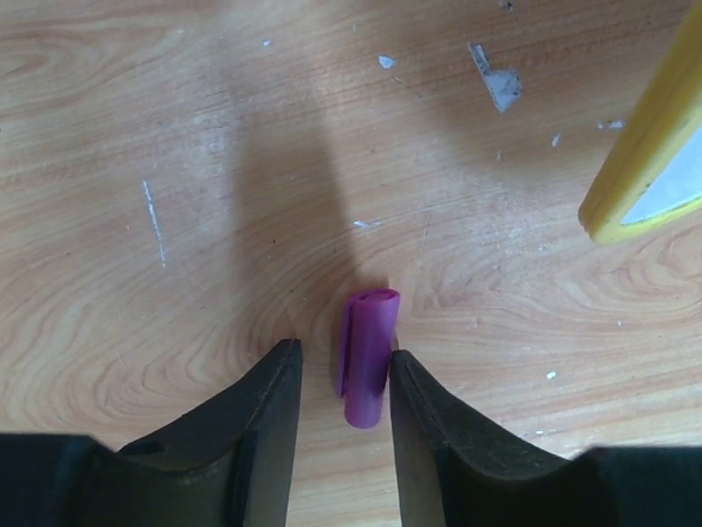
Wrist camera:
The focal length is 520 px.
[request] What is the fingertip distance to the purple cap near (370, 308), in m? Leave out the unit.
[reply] 0.019
